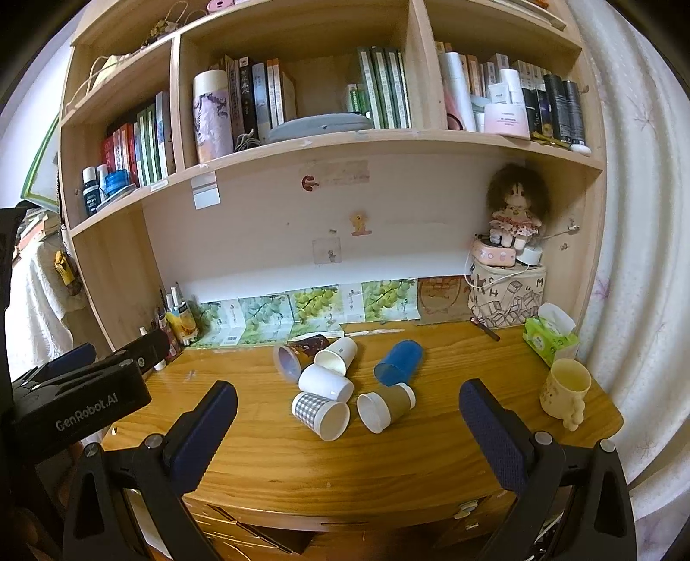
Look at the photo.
Point to the yellow mug, then give the depth in cm.
(565, 392), 31.8 centimetres
Locate a white cup and estimate the distance from the camera (cm).
(324, 383), 46.8 centimetres
